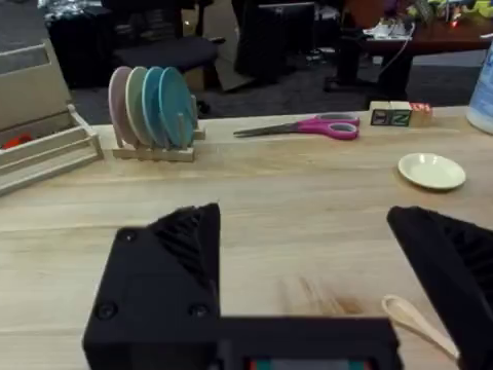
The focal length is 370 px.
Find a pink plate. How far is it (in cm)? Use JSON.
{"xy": [119, 76], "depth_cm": 52.3}
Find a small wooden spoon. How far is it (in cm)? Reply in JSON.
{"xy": [405, 315], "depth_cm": 33.4}
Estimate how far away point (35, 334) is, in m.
0.338
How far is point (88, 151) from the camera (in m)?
0.574
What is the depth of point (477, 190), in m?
0.469
